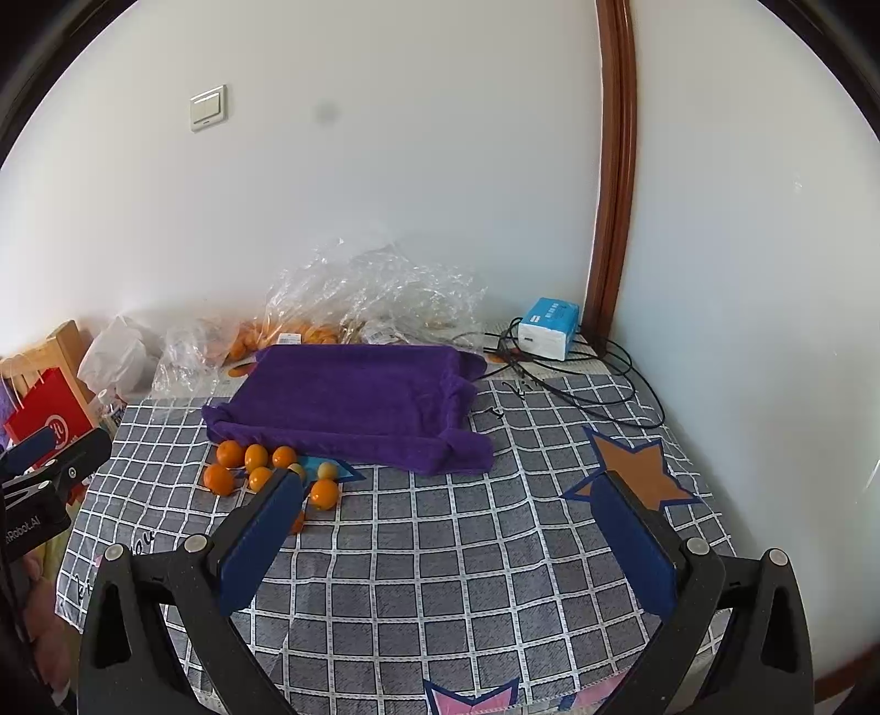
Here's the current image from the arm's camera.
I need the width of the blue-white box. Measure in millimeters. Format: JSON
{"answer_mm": 96}
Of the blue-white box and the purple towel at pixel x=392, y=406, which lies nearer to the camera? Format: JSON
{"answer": "purple towel"}
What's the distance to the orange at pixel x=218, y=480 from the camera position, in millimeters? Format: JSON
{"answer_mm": 327}
